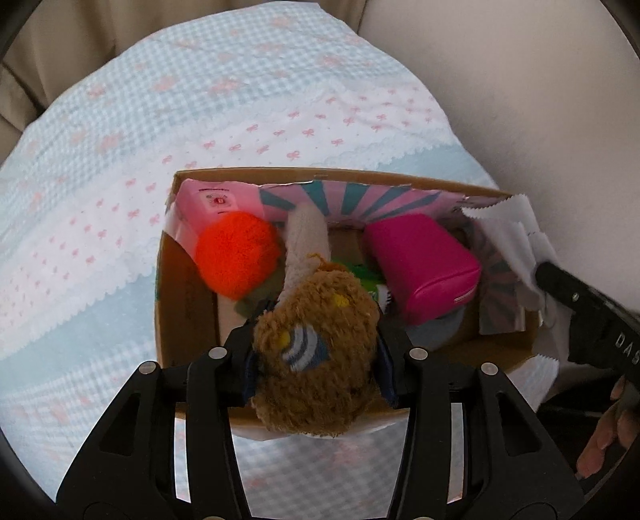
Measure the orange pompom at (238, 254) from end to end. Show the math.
Actual size ~ 6.2 cm
Endpoints: (214, 221), (261, 284)
Size in pixels = sqrt((261 - 214)**2 + (284 - 221)**2) = 79 px
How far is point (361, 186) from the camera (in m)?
0.179
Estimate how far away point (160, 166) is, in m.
0.261
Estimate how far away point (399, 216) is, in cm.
21.6
